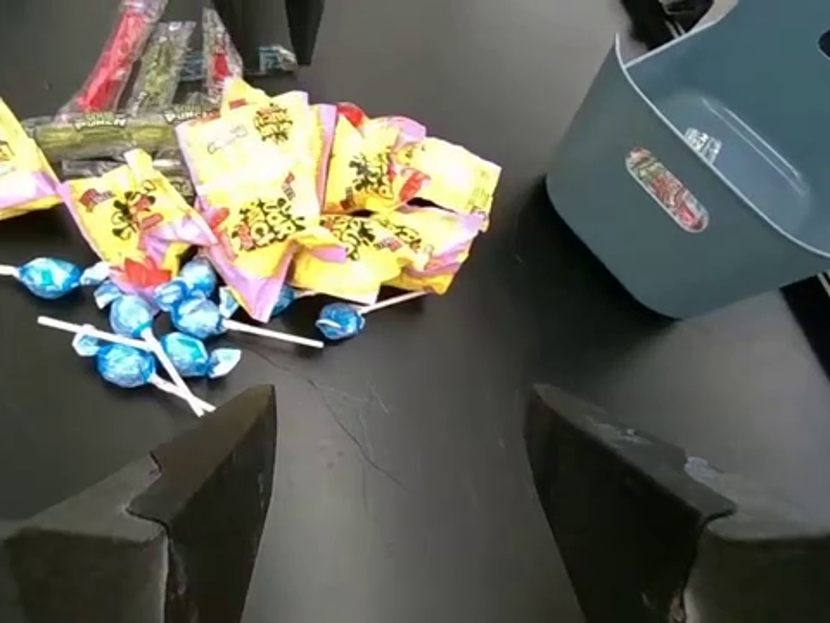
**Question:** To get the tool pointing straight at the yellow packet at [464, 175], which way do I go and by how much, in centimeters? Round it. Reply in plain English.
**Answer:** You'd go 7 centimeters to the right and 1 centimeter up.

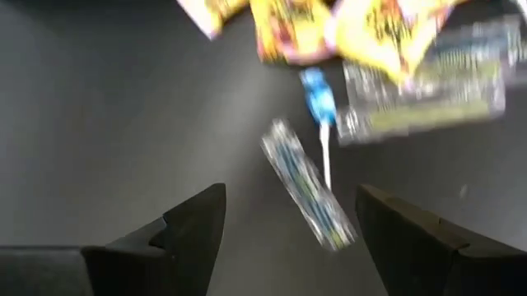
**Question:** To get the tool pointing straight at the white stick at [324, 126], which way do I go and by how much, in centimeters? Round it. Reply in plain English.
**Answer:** You'd go 4 centimeters to the right and 0 centimeters up.

